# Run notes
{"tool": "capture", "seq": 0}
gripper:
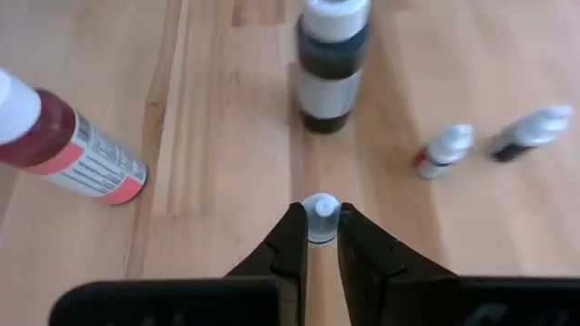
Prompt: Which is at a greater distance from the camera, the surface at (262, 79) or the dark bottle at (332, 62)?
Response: surface at (262, 79)

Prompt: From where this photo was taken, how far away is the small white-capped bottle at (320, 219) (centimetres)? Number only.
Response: 9.7

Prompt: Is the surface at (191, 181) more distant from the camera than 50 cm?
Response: No.

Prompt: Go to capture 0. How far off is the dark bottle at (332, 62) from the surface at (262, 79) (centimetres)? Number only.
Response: 9.5

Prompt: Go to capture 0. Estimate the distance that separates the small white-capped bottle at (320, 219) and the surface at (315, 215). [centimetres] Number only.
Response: 0.2

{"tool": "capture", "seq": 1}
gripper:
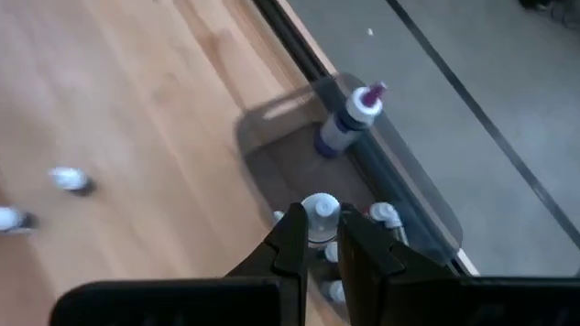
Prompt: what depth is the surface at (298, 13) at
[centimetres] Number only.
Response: 150.6

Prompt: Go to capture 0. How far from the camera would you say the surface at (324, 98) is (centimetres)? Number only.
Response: 16.1

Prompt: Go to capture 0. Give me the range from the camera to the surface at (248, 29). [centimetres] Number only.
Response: 23.9

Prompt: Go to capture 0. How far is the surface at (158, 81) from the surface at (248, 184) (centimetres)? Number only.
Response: 10.9

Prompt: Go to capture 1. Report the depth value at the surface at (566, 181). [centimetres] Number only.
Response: 156.1

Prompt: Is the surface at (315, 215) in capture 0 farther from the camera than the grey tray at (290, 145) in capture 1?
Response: No.

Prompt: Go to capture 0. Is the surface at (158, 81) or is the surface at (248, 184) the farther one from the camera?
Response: surface at (158, 81)

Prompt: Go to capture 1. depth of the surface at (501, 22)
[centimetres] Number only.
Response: 185.2

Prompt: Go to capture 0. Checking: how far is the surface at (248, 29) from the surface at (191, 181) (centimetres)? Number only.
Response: 13.3

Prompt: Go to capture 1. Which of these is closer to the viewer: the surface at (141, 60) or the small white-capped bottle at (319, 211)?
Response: small white-capped bottle at (319, 211)

